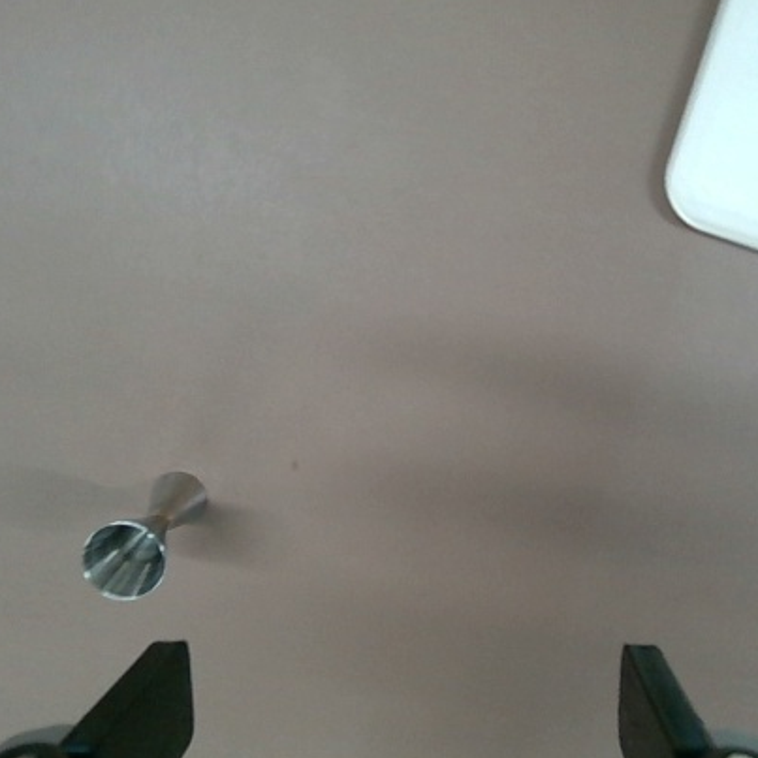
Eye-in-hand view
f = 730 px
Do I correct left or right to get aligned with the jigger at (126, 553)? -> Left
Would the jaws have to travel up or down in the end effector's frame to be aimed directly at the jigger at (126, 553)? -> Down
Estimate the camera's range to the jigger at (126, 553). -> 42.4 centimeters
